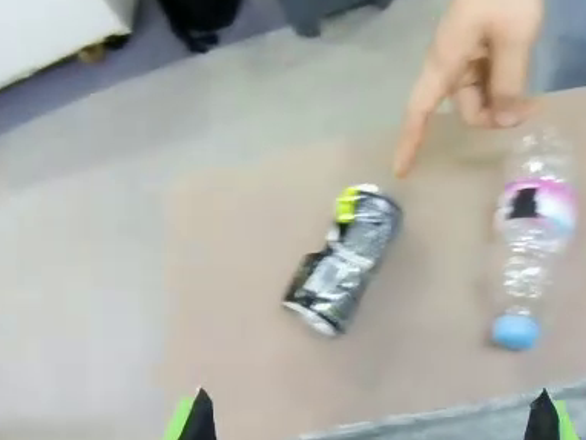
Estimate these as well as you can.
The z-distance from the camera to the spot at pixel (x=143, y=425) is 1.33 meters.
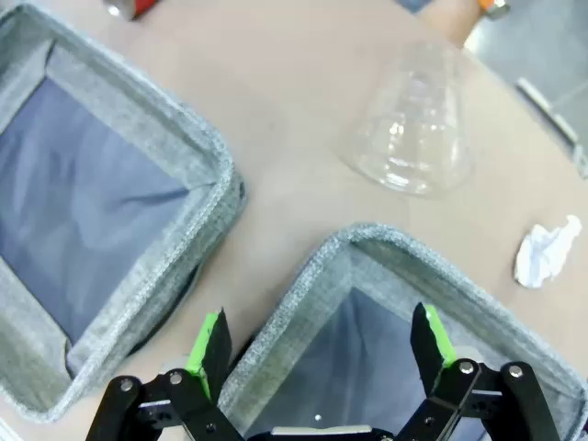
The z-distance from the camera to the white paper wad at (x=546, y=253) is 0.24 meters.
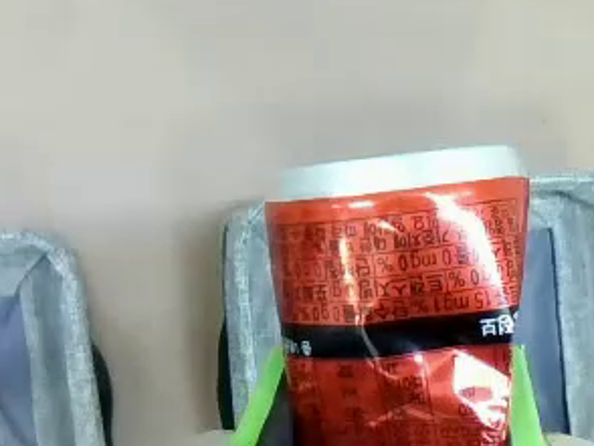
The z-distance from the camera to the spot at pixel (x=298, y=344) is 0.13 meters.
